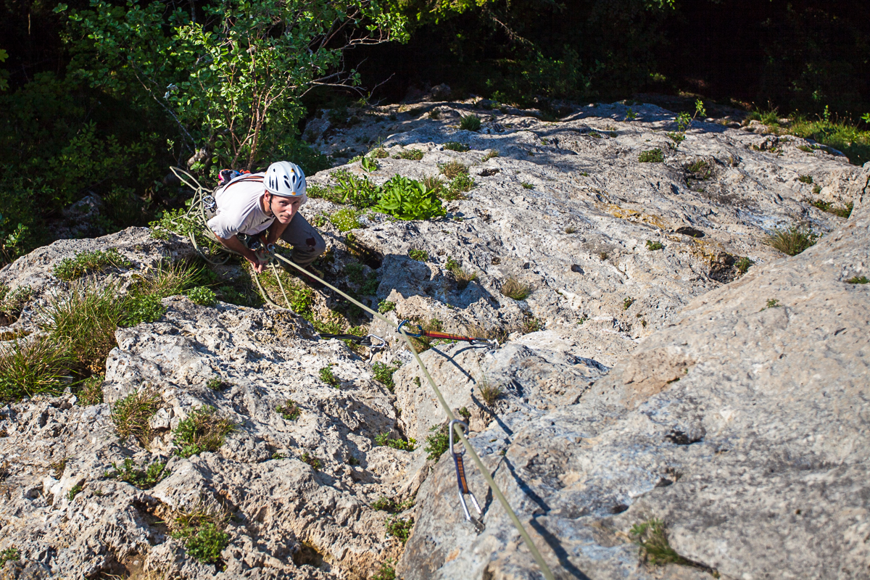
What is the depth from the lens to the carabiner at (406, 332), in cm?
507.0
